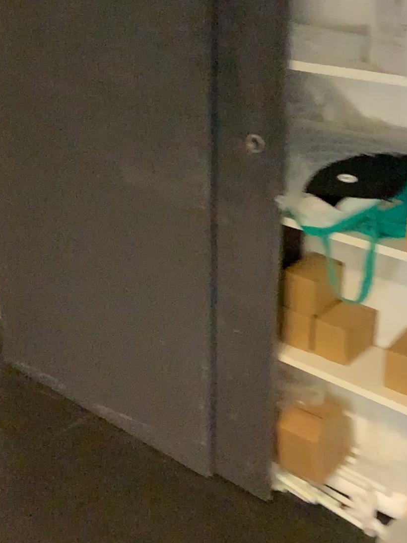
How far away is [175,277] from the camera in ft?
7.31

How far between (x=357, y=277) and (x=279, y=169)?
344 mm

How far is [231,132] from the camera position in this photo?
76.9 inches

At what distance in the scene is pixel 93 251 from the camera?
2.44 meters

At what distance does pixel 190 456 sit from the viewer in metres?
2.44

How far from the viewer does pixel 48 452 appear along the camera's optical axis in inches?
99.9

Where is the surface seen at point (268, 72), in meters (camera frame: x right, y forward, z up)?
(0.16, 1.87, 0.48)

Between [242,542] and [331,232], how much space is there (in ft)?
2.90

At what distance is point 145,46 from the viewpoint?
2024 mm

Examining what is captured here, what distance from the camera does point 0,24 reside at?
2.42 metres

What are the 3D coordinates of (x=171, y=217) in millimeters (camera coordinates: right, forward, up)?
(-86, 2162, 146)

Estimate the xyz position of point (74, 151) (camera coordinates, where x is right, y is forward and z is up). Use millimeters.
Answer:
(-382, 2357, 358)

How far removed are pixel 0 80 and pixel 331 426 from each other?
1.47 meters

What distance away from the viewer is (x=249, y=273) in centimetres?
209

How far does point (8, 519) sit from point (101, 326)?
0.62 meters

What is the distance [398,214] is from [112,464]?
1.22m

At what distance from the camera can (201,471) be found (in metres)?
2.43
